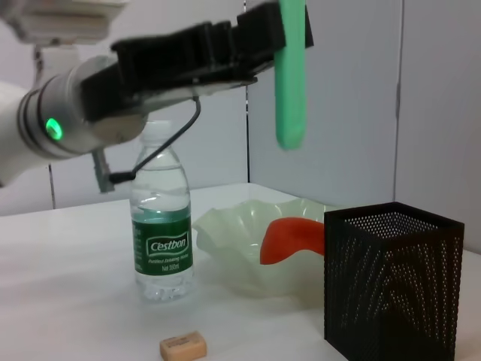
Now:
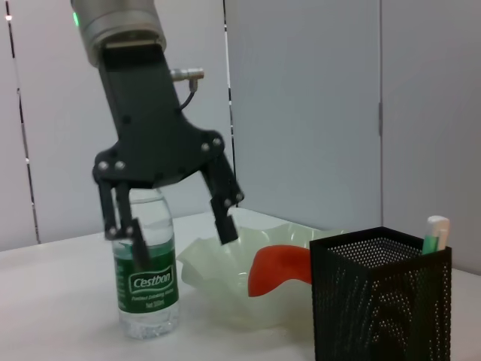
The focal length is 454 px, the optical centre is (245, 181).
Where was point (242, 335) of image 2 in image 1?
[253, 301]
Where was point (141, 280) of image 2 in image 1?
[158, 244]
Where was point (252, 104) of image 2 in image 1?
[269, 79]
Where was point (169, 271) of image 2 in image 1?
[185, 237]
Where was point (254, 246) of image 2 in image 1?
[266, 218]
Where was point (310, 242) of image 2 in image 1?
[325, 213]
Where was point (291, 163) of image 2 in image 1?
[306, 140]
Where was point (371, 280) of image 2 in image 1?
[384, 250]
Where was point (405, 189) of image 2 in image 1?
[419, 168]
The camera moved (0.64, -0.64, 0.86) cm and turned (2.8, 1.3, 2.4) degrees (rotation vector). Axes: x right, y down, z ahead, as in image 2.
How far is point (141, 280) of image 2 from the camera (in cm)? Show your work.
In image 1: (158, 244)
Lens distortion: small
Corrected for the turn = (158, 244) rotated by (-2.8, -1.3, -2.4) degrees = (150, 271)
Shift in x = 150 − 141 = 9 px, too small to triangulate
Estimated depth ≈ 42.6 cm
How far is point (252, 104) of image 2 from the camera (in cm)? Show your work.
In image 1: (269, 79)
Lens distortion: small
Corrected for the turn = (269, 79) rotated by (-2.8, -1.3, -2.4) degrees = (255, 101)
Shift in x = 255 − 252 = 3 px, too small to triangulate
Estimated depth ≈ 92.5 cm
